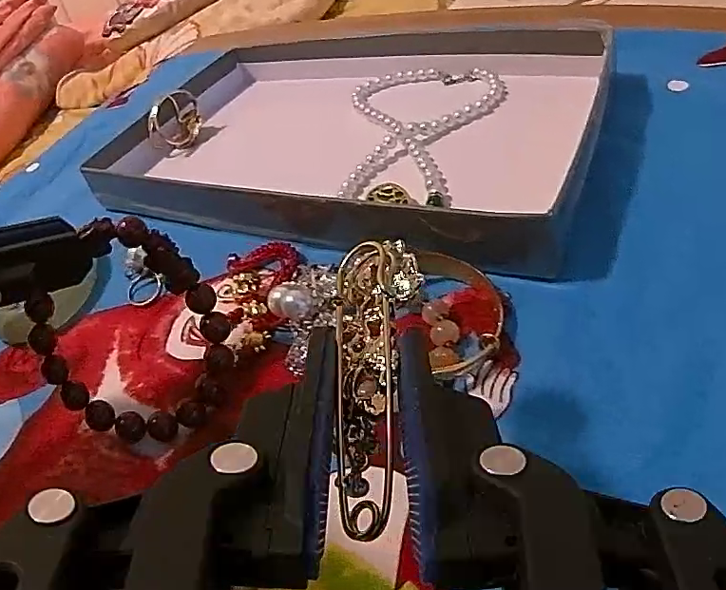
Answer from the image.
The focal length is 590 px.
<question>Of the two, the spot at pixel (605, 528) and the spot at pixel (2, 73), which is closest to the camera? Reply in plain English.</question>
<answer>Of the spot at pixel (605, 528) and the spot at pixel (2, 73), the shallower in depth is the spot at pixel (605, 528).</answer>
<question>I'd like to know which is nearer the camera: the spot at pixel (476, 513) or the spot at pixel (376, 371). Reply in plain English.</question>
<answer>Between the spot at pixel (476, 513) and the spot at pixel (376, 371), the one more in the foreground is the spot at pixel (476, 513).</answer>
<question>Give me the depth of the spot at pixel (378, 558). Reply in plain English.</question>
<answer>Seen from the camera, the spot at pixel (378, 558) lies at a depth of 160 millimeters.</answer>
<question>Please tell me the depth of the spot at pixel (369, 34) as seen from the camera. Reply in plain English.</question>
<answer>The spot at pixel (369, 34) has a depth from the camera of 370 millimeters.</answer>
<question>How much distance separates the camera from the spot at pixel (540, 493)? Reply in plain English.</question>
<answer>In this image, the depth of the spot at pixel (540, 493) is roughly 69 millimeters.</answer>
